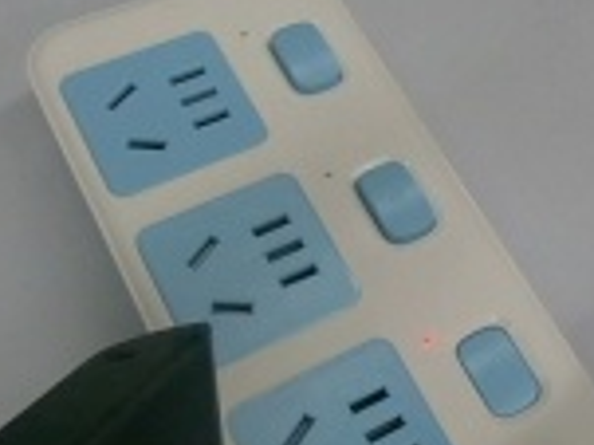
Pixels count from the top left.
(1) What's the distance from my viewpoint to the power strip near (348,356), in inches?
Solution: 6.5 inches
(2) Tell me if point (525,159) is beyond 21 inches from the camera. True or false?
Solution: false
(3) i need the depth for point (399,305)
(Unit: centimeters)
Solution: 17.1 centimeters
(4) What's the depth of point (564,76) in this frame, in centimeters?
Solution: 23.3 centimeters
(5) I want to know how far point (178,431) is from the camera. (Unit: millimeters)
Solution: 89 millimeters
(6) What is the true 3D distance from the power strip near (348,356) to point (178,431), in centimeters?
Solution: 8.0 centimeters
